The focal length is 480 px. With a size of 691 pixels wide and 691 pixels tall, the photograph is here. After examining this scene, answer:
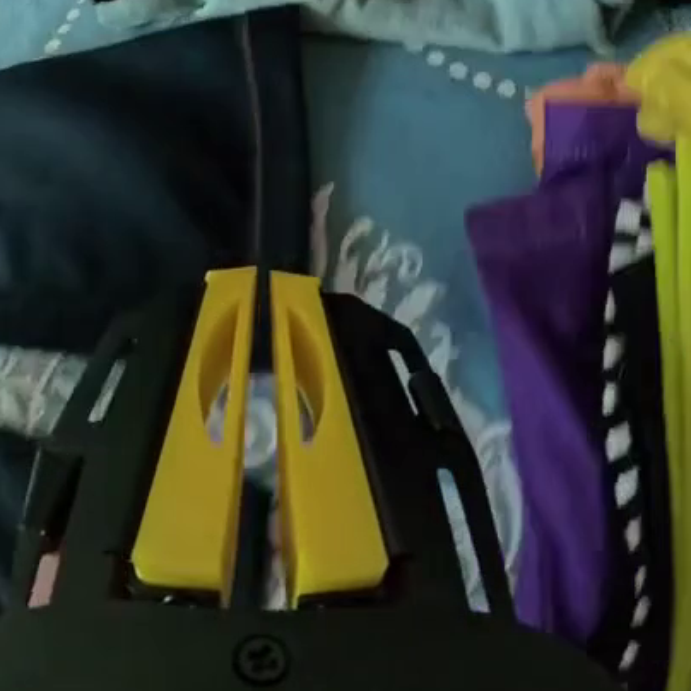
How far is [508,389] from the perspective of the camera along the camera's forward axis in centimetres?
21.1

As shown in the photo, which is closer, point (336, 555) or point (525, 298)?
point (336, 555)

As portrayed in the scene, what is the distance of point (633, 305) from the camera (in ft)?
0.55

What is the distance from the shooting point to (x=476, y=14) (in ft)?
0.76

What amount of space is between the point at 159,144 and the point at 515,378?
0.22m

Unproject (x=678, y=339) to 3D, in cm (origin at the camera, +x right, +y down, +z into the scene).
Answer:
(10.9, 0.1, 13.9)

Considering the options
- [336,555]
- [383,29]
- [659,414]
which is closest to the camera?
[336,555]

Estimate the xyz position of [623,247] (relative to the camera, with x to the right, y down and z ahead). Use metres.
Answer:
(0.115, -0.037, 0.179)

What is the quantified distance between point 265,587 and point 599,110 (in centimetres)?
27.7

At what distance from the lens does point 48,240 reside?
251 millimetres

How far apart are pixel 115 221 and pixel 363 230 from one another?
14.1cm

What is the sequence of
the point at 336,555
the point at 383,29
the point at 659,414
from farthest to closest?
the point at 383,29, the point at 659,414, the point at 336,555

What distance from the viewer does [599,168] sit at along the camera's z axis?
0.591 feet

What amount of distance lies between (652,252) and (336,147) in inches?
6.49

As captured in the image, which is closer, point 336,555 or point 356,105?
point 336,555

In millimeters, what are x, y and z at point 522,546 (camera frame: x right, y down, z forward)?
(85, 95, 214)

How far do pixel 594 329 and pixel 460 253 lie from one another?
7.8 centimetres

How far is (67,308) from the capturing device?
0.25 metres

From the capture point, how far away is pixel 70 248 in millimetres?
250

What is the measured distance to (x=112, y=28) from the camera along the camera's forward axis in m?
0.26

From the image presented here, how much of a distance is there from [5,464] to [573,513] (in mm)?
315

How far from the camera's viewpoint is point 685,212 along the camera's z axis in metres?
0.13

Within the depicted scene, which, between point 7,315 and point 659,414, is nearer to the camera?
point 659,414
